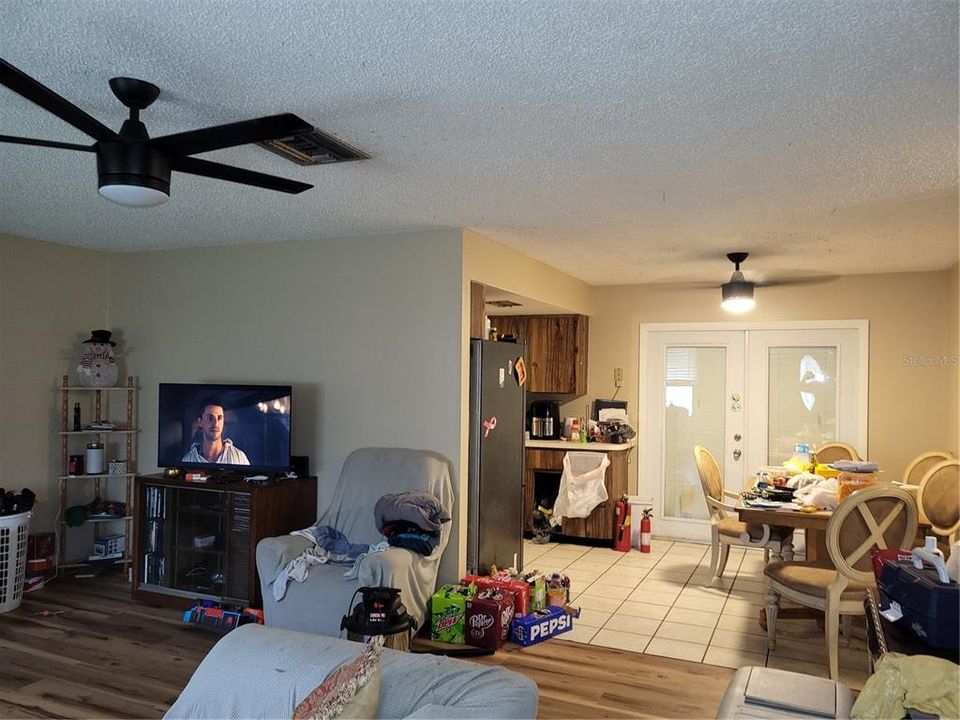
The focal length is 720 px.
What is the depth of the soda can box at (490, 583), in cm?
411.7
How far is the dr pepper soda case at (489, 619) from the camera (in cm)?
390.6
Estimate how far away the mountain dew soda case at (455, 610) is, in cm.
395.9
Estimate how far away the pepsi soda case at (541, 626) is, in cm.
403.1
